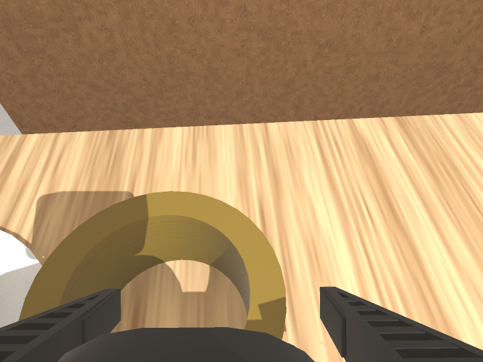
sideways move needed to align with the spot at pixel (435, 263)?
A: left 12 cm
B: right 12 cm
B
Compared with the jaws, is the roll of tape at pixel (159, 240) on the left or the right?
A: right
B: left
B
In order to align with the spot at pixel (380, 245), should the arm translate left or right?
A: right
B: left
A
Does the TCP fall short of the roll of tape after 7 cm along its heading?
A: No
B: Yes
A
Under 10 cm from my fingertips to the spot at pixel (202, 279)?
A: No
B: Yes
B
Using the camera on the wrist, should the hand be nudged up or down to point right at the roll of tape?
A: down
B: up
B
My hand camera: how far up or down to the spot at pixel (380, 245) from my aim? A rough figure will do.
up 1 cm
